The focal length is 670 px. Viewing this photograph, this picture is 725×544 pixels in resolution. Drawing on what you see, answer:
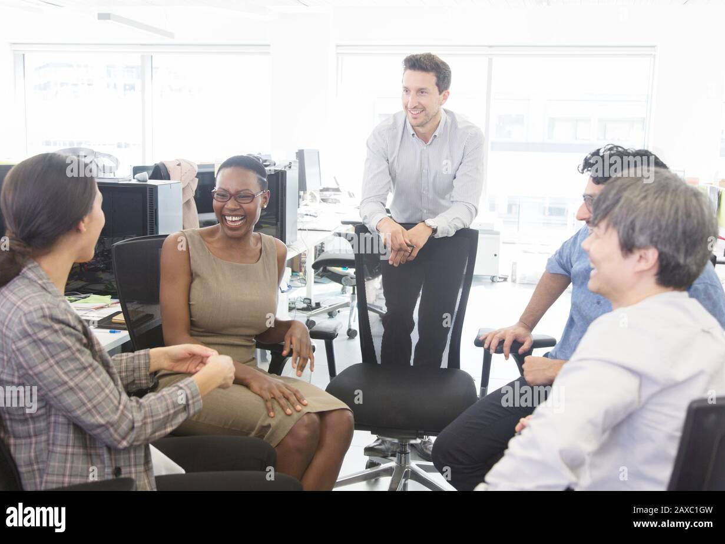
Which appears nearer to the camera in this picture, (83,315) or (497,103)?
(83,315)

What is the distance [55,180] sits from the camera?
1.29 meters

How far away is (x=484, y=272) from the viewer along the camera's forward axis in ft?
21.3

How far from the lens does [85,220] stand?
1345mm

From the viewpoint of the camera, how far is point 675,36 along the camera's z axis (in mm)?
7047

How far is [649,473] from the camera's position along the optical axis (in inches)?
42.0

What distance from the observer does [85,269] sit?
2.74m

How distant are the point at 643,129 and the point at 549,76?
1223 mm

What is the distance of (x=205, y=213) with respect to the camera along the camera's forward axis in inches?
156

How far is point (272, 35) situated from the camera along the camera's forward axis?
7.69 m

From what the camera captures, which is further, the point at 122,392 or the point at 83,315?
the point at 83,315

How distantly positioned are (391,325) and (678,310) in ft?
4.76

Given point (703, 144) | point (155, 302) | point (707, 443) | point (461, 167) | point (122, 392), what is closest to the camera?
point (707, 443)

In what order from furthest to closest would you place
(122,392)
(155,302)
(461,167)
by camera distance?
(461,167), (155,302), (122,392)

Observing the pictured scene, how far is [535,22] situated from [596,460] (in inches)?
281

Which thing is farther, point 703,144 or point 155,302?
point 703,144

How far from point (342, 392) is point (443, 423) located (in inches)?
13.7

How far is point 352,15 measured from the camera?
769 cm

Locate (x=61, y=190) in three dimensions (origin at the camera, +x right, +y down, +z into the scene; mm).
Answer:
(-585, -159, 1293)

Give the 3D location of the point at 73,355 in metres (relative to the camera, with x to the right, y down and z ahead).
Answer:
(-0.52, 0.15, 1.20)

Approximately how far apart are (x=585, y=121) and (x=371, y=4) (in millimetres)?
2794

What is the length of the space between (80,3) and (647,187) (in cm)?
668

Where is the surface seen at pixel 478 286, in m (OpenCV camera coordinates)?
(1.11, 0.14, 6.41)
